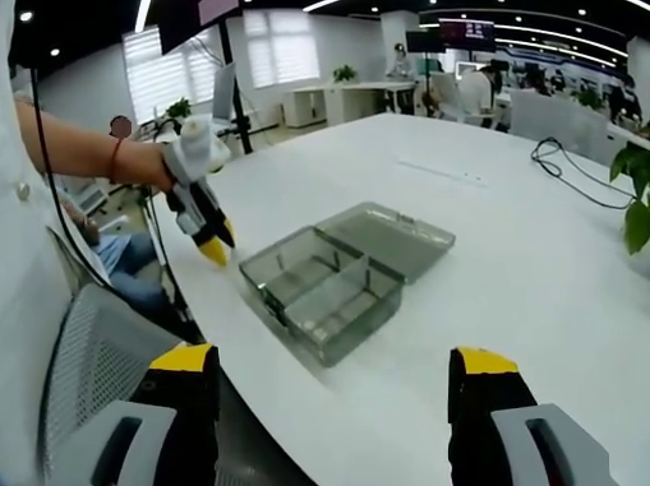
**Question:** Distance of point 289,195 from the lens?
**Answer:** 0.566 m

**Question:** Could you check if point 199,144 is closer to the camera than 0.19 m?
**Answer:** no

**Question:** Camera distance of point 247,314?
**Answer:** 0.313 m

